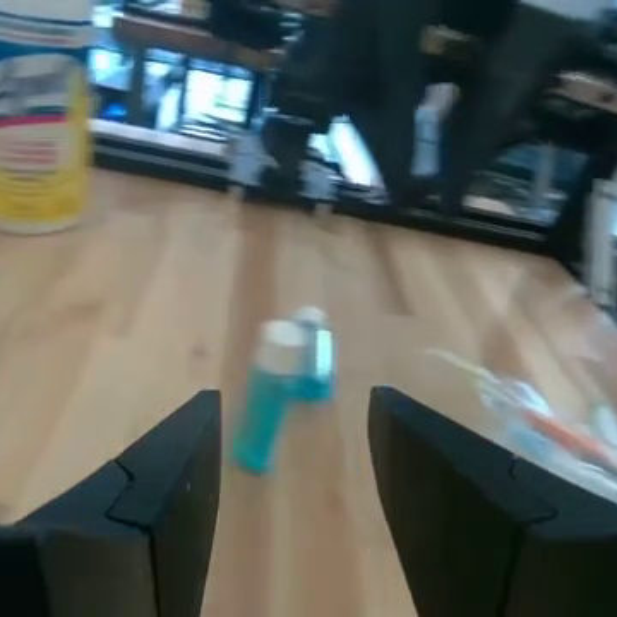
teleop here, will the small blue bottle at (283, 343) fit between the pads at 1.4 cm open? no
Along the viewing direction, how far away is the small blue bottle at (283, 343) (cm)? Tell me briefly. Maybe 27.8 cm.
